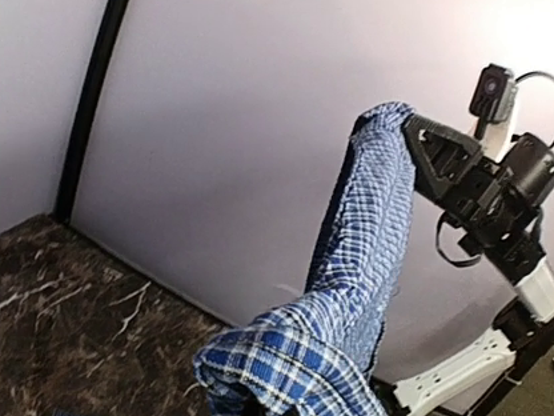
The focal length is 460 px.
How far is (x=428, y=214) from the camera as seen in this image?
29.70 inches

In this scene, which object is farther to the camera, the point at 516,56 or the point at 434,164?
the point at 516,56

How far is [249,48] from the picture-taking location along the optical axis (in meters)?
0.75

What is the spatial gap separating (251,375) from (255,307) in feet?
2.75

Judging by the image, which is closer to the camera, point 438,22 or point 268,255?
point 438,22

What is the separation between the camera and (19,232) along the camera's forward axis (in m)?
0.82

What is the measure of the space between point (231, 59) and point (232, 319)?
1.703ft

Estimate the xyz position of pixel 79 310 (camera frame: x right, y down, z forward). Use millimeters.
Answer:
(-344, 183, 738)

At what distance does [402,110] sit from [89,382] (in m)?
0.58

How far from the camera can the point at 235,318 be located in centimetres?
93.1

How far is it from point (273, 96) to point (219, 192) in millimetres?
211

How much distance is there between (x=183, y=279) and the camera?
94.4 cm

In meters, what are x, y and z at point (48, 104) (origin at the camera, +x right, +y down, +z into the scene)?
(-0.429, -0.192, 0.770)

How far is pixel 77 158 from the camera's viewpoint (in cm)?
91.5

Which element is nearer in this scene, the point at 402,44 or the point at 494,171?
the point at 494,171

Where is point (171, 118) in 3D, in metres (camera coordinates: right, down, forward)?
(-0.200, -0.170, 0.839)

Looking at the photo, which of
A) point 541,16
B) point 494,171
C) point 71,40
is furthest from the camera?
point 71,40

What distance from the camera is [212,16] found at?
75.3 centimetres

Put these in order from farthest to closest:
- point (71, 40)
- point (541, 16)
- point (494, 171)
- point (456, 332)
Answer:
point (456, 332)
point (71, 40)
point (541, 16)
point (494, 171)

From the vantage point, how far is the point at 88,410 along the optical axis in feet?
1.91

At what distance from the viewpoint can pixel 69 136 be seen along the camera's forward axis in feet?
2.91

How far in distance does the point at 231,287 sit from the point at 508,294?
53.6 centimetres

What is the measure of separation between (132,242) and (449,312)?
0.67m
